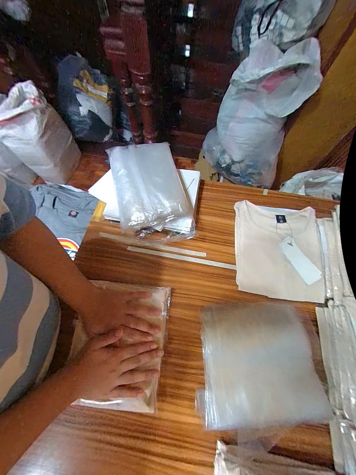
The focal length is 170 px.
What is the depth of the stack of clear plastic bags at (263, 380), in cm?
38.8
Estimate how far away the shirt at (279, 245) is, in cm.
47.7
